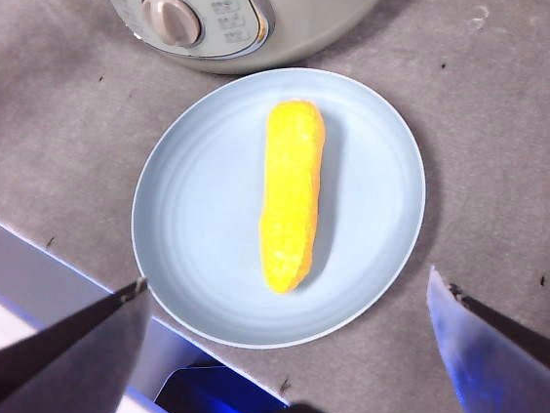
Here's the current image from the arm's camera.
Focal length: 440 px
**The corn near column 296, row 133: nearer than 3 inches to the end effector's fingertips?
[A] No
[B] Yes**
[A]

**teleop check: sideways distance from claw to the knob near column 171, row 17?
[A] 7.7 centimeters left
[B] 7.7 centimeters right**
[A]

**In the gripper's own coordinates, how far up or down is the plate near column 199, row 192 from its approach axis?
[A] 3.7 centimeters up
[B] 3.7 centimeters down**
[B]

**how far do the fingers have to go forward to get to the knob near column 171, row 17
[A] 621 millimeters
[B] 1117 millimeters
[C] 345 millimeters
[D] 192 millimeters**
[D]

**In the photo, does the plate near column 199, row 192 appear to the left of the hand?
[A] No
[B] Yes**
[B]

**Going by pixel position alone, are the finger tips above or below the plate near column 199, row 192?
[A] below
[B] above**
[A]

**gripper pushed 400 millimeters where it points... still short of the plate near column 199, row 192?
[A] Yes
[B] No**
[B]

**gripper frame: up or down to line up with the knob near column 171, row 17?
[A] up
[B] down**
[A]

